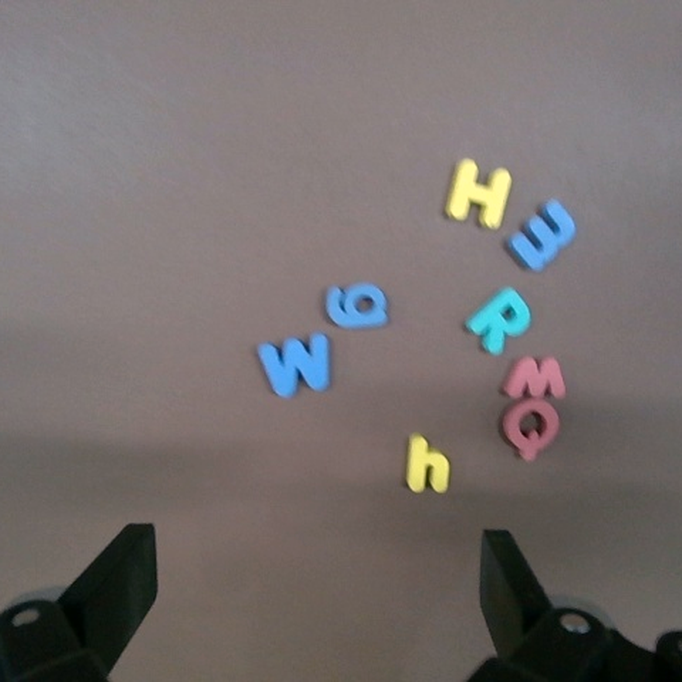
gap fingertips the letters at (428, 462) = 17.6 cm
